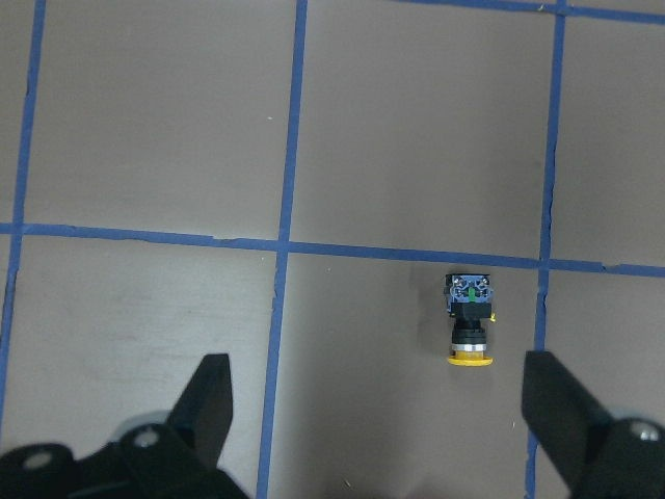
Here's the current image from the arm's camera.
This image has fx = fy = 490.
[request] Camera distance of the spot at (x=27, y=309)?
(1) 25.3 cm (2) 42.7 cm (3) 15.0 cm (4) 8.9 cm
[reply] 2
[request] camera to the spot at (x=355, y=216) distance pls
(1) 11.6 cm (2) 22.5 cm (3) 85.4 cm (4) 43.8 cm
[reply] 4
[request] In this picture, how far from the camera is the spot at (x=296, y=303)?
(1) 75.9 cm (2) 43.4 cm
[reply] 2
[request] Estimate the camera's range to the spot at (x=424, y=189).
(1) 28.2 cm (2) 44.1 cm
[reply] 2
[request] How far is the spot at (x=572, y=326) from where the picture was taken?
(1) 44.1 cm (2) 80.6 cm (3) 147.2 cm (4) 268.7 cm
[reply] 1
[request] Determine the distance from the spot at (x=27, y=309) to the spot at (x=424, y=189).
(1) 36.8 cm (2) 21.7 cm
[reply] 1
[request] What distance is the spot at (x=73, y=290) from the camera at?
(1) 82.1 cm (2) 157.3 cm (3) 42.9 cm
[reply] 3
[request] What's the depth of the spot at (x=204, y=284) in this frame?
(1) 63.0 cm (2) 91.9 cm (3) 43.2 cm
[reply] 3
